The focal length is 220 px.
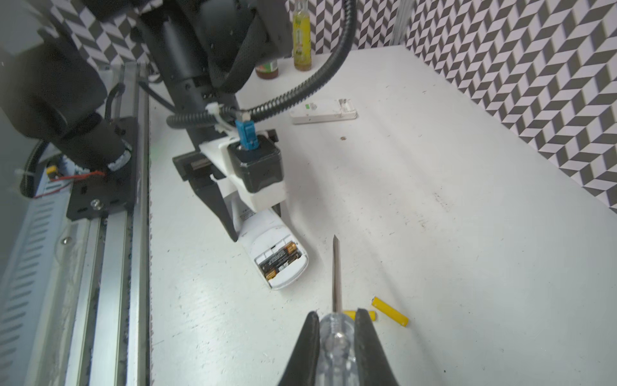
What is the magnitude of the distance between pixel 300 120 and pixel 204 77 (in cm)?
25.6

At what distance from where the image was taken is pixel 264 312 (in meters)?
0.243

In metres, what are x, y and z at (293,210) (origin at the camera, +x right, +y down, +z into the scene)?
(-0.054, 0.011, 0.323)

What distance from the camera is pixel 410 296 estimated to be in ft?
0.875

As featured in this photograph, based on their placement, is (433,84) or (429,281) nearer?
(429,281)

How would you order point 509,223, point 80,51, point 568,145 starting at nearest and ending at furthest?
1. point 509,223
2. point 568,145
3. point 80,51

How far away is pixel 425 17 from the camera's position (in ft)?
2.059

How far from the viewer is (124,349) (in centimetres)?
21.8

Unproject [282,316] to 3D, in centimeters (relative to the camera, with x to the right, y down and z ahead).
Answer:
(-5.4, 12.1, 24.1)

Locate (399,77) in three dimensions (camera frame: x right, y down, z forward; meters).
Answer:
(0.199, -0.336, 0.612)

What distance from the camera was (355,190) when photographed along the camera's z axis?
356 mm

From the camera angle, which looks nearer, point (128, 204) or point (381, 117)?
point (128, 204)

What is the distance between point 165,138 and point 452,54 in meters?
0.709

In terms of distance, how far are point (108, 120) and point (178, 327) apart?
39.7 cm

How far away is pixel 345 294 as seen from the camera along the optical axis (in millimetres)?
262

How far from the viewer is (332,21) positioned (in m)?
0.614

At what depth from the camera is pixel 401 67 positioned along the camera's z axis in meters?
0.651

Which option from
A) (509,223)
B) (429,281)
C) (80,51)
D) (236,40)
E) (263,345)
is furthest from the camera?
(80,51)

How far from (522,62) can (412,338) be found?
564mm

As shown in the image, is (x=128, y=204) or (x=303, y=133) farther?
(x=303, y=133)

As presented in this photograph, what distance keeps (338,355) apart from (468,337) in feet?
0.814

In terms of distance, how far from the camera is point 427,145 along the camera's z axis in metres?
0.442

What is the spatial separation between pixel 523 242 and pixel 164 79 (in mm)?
493
